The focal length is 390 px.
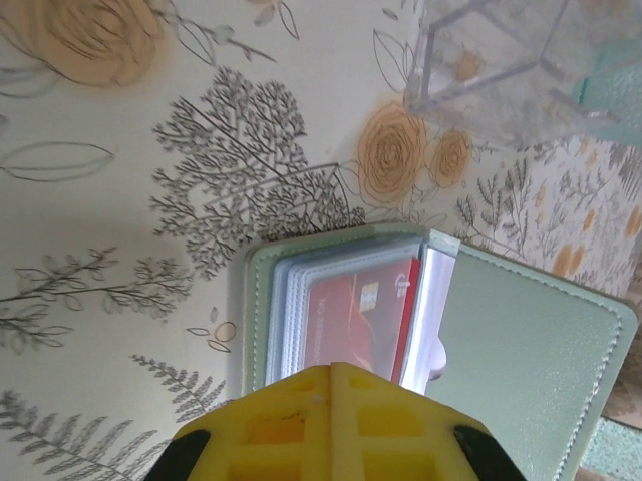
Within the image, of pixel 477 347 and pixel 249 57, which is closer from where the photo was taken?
pixel 249 57

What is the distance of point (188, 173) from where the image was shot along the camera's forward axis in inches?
4.10

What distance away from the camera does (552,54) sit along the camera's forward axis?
8.52 inches

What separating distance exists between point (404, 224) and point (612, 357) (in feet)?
0.29

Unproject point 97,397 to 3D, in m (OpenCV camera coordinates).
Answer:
(-0.062, 0.043, 0.106)

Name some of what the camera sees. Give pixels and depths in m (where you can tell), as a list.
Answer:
- clear plastic box (502, 60)
- red credit card (361, 311): 0.142 m

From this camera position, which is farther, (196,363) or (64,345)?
(196,363)

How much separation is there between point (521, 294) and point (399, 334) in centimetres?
5.0

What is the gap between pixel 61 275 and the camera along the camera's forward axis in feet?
0.30

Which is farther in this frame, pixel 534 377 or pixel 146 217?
pixel 534 377

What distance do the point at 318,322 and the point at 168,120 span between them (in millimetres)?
76

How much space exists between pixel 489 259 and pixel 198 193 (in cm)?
9.9

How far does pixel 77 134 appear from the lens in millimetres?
86

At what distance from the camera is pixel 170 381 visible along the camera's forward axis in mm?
119

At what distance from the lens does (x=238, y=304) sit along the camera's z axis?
12.7 cm

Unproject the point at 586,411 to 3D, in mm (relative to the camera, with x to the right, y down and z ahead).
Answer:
(80, 52, 118)

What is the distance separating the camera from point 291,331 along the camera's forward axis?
0.419 ft

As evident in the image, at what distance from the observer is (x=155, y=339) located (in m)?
0.11
